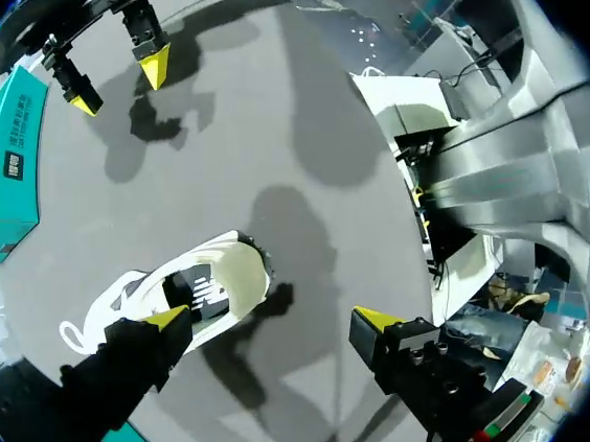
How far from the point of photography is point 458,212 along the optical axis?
0.513 m

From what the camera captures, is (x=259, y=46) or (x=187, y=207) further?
(x=259, y=46)

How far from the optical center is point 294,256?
10.71 inches

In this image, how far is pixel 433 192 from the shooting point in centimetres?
56.3

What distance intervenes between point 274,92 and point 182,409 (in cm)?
52.0

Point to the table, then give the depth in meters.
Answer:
(299, 118), 0.284 meters

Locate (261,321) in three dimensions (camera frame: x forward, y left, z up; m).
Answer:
(0.260, 0.042, -0.128)

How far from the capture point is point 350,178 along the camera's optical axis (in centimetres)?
29.1

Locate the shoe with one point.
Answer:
(210,284)

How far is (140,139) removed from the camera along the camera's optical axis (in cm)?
24.3

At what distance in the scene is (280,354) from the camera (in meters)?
0.261

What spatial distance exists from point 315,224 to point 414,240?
0.163 meters

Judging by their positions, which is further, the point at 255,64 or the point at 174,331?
the point at 255,64

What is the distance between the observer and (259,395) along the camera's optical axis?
0.252m

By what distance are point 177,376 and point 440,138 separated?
0.909 meters

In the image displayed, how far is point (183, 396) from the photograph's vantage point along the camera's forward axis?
0.754ft

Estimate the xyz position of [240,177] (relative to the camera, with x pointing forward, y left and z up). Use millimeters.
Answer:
(266, 68, 55)

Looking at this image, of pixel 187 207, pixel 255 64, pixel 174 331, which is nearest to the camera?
pixel 174 331

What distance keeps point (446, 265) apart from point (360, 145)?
1.774 ft
